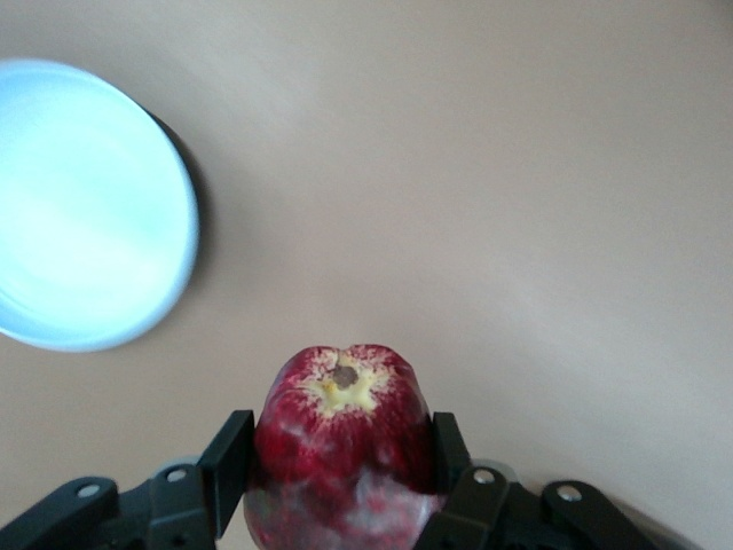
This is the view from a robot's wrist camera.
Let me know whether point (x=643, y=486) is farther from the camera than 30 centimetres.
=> Yes.
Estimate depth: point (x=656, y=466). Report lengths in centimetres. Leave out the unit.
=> 39.4
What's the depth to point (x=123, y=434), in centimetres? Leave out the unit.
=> 37.4
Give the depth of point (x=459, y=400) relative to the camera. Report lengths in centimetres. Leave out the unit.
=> 37.8
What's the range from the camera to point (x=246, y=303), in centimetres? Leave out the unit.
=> 35.7
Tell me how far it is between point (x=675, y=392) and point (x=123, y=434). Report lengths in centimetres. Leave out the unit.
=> 47.7
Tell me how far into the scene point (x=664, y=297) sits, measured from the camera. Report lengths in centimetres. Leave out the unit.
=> 36.7
